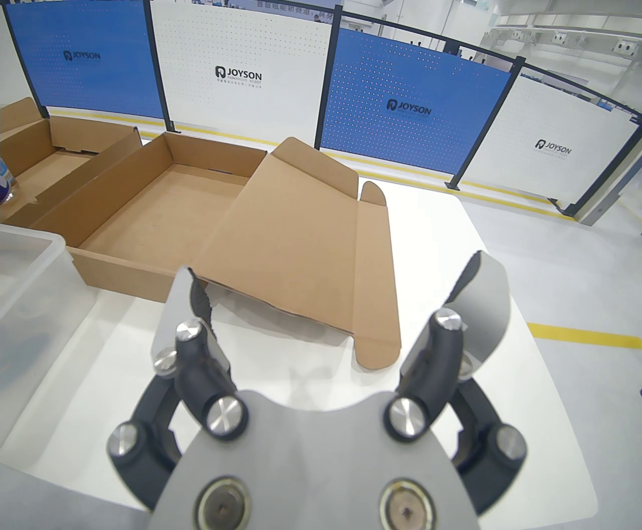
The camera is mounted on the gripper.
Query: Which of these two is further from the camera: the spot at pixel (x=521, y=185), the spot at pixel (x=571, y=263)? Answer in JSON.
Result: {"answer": "spot at pixel (x=521, y=185)"}
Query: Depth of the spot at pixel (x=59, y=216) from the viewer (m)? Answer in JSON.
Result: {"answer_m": 0.29}
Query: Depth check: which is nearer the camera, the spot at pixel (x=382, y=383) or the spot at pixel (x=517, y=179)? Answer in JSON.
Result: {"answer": "spot at pixel (x=382, y=383)"}
